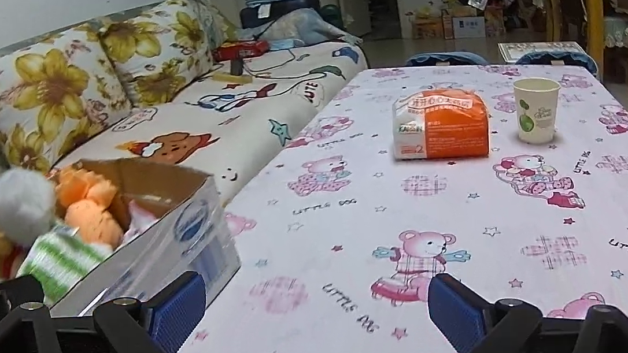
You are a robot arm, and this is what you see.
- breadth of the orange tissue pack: 0.117 meters
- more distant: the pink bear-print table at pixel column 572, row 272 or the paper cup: the paper cup
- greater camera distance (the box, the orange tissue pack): the orange tissue pack
